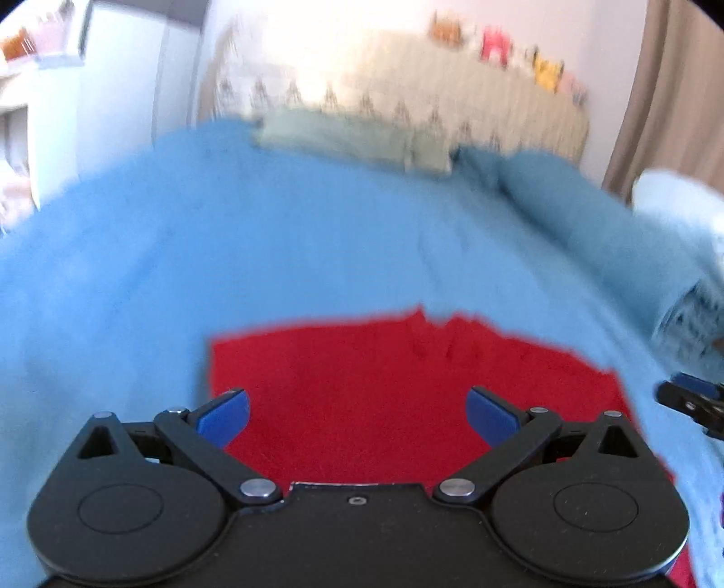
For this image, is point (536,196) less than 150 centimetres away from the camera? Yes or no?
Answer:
Yes.
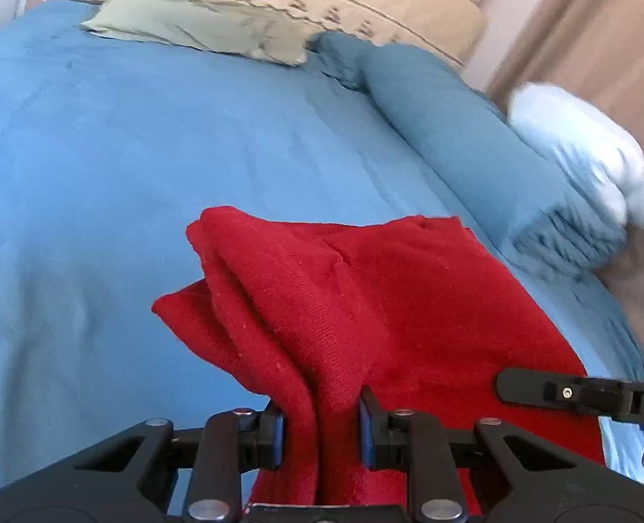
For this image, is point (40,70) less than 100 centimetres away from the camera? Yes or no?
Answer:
Yes.
